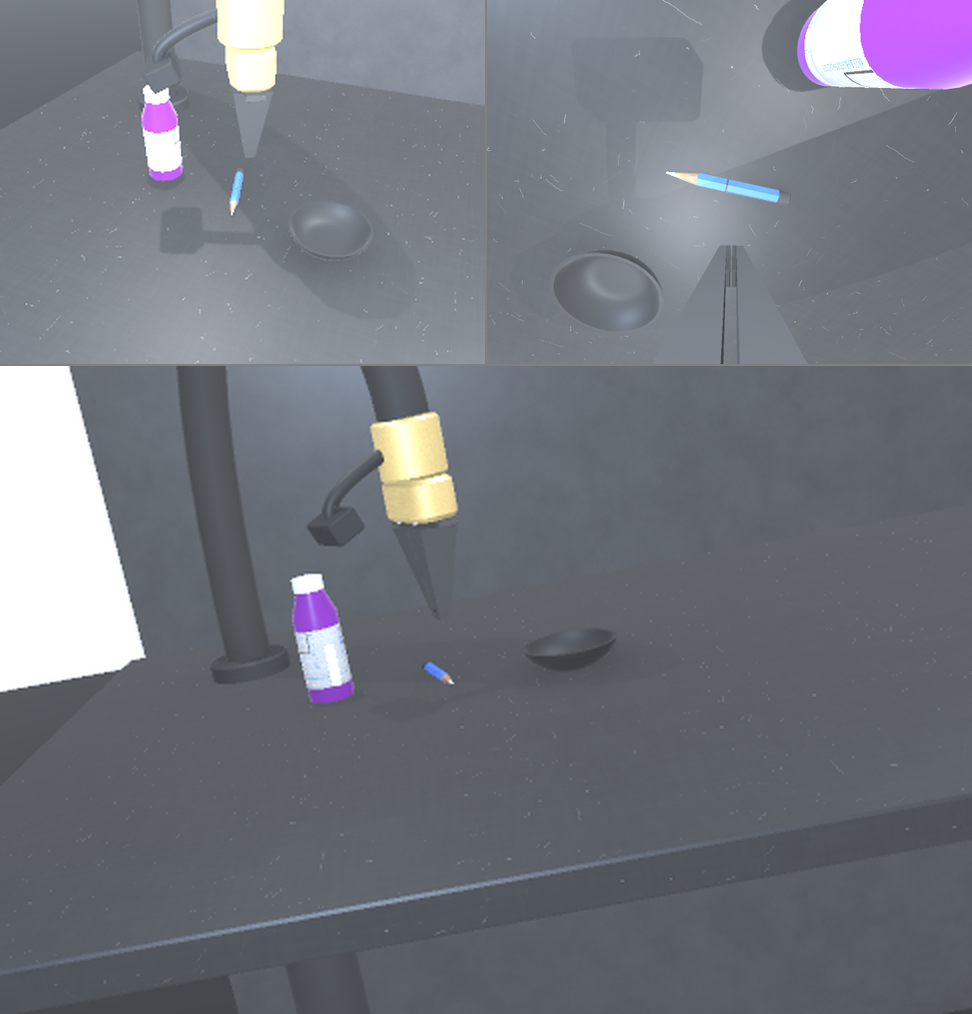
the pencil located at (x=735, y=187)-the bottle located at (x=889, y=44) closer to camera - the bottle
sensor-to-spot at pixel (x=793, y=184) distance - 17.4 centimetres
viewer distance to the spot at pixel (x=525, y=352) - 25.8 centimetres
